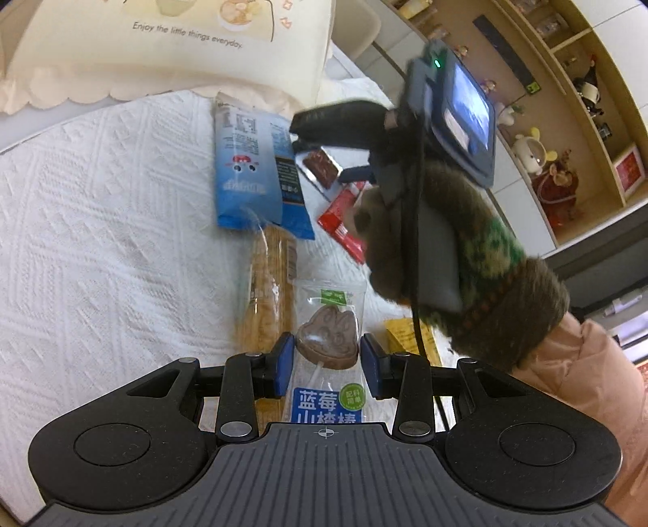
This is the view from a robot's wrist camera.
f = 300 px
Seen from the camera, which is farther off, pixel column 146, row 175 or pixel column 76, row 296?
pixel column 146, row 175
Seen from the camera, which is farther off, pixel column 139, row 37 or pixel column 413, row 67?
pixel column 139, row 37
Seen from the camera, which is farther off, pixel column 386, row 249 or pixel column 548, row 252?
pixel column 548, row 252
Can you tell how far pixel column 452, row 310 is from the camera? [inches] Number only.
6.3
